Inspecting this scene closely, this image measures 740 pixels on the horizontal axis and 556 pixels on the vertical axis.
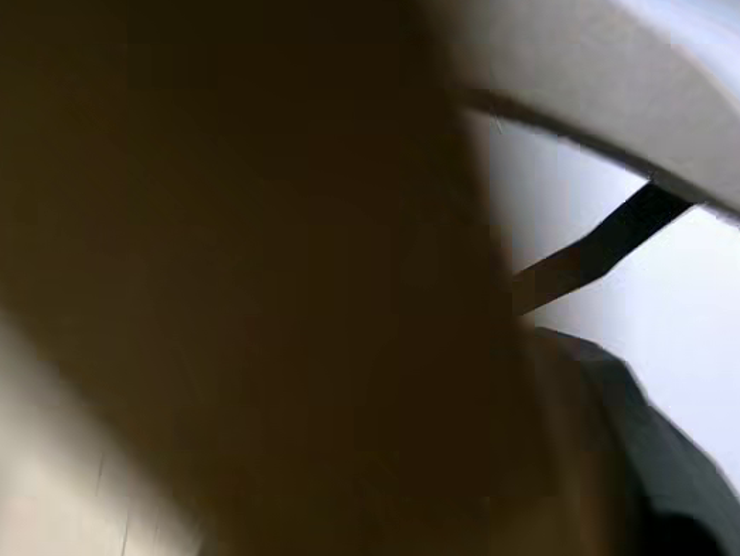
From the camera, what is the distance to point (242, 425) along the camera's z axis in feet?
0.18

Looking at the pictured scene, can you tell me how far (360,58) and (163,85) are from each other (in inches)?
0.69

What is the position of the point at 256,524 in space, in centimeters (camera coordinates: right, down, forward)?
(-1.1, 2.3, 5.2)

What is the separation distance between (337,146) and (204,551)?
4.0 centimetres

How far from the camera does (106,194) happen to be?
0.162 feet

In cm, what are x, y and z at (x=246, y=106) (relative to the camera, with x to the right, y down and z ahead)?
(-1.1, -1.5, 4.9)

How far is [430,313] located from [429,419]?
0.01 metres

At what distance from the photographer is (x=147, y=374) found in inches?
2.04

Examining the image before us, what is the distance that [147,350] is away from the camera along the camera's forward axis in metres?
0.05

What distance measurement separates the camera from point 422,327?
0.05m

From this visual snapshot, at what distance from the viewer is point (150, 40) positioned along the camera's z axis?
4.7 centimetres

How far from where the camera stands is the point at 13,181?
0.05 metres

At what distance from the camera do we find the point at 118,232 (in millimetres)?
50

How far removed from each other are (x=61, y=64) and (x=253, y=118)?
0.052ft

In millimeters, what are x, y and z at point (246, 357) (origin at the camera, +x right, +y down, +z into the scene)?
(-12, 7, 53)

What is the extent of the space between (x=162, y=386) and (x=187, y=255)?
0.041ft

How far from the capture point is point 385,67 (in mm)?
52
